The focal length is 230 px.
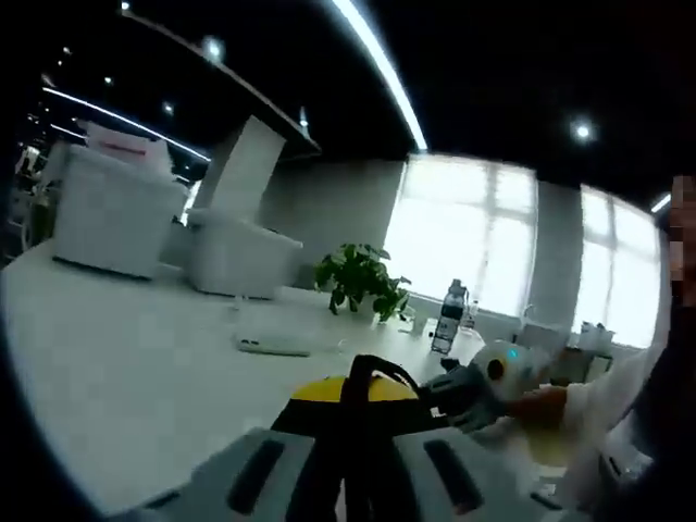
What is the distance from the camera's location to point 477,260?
7.538ft

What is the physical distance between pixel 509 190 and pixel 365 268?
2.39 meters

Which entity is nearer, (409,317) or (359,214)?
(409,317)

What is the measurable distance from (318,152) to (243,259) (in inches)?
138.43

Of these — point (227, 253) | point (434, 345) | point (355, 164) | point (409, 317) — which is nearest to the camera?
point (227, 253)

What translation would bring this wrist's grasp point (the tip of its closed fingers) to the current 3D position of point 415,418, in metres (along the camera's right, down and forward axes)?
(0.023, 0.001, -0.061)

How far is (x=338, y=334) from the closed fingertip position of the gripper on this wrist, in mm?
539

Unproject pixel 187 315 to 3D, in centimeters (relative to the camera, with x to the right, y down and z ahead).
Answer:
(-34.5, 10.4, 36.9)

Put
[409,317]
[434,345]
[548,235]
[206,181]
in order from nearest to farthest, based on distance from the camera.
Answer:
[434,345] → [409,317] → [548,235] → [206,181]

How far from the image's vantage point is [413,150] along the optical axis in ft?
9.49

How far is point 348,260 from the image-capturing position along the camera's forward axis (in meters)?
1.01

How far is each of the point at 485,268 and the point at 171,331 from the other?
262.2 cm

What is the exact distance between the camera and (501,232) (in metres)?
2.22

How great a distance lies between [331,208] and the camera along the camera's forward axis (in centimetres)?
332.4

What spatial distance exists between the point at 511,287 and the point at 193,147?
6.12 m

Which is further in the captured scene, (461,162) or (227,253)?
(461,162)

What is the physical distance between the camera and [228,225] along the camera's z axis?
22.76 inches

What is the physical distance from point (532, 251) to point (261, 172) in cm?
356.6

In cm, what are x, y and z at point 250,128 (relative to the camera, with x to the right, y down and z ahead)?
(-140.6, -182.4, 244.0)

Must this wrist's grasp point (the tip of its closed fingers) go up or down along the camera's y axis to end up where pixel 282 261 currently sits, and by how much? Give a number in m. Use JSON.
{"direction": "up", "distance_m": 0.063}

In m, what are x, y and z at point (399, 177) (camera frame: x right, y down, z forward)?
(0.596, -1.183, 2.916)

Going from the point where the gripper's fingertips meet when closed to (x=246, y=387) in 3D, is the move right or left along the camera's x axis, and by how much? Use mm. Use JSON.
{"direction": "left", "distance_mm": 135}

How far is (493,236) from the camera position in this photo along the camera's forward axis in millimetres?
2259

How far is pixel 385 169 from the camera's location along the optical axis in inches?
120.17

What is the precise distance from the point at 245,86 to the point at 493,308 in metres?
3.79

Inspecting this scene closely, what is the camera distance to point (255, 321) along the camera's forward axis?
50.6 cm
